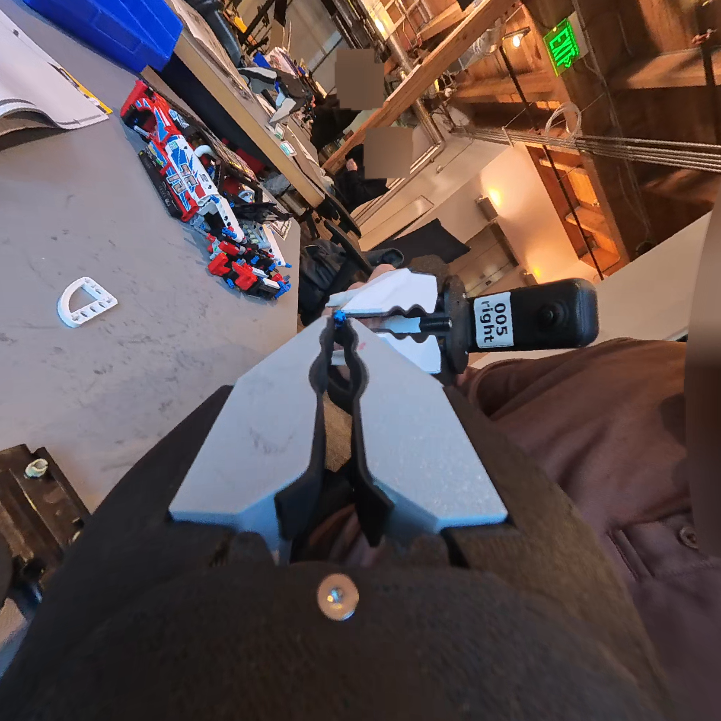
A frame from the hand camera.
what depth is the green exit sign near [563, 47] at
3337 mm or so.

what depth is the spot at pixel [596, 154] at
3737 mm or so.

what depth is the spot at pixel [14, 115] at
218 mm or so.

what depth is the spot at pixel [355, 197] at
3250 mm or so.

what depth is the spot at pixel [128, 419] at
180 mm or so.

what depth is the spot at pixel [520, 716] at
42 mm or so.

